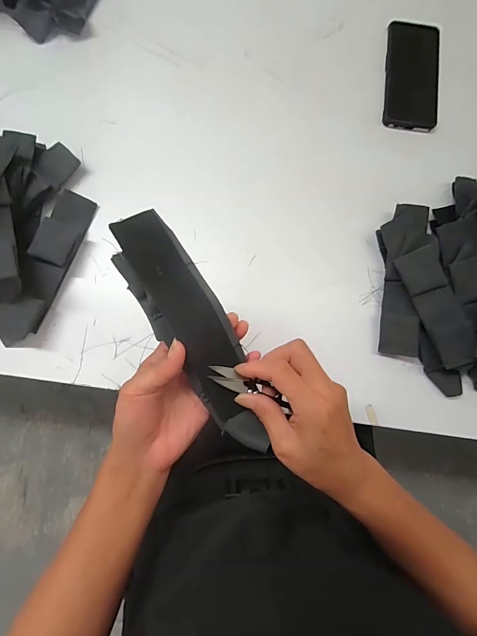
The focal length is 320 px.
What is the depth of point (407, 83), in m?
0.48
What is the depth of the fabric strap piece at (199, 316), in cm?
26.0
